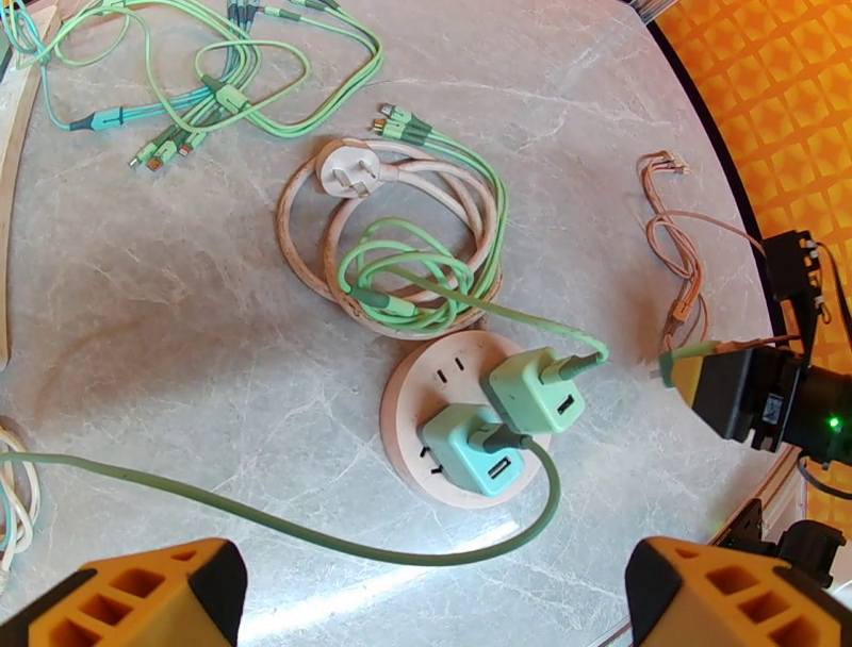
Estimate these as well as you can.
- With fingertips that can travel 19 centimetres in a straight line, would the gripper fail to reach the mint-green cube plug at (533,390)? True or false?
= false
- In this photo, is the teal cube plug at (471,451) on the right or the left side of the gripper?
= right
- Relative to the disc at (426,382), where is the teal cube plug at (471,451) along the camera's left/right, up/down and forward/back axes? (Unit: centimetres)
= 2.3 right, 3.2 down, 3.3 back
